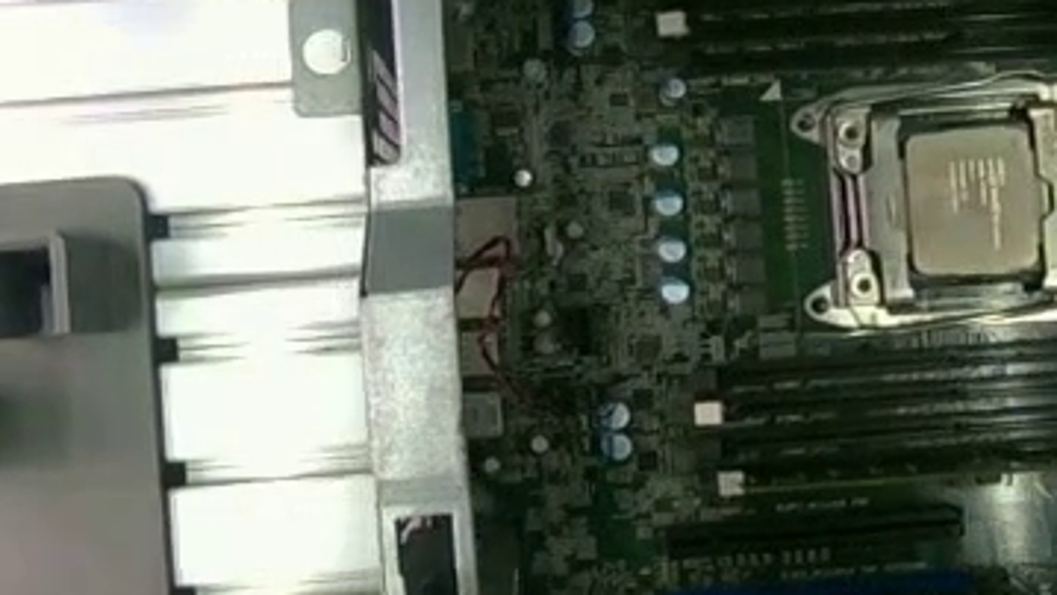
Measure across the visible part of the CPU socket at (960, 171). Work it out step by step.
Real span: about 7.1 cm
Endpoints: (955, 87), (970, 319)
Span in the image = sqrt((970 - 955)^2 + (319 - 87)^2) = 232 px
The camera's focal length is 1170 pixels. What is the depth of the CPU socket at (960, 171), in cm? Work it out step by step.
Depth = focal length * real span / span in the image = 1170 * 7.1 / 232 = 35.8 cm
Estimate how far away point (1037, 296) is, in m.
0.357
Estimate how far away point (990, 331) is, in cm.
35.6
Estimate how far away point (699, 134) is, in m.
0.359
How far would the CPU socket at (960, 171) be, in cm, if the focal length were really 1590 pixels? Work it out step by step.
Depth = focal length * real span / span in the image = 1590 * 7.1 / 232 = 48.7 cm
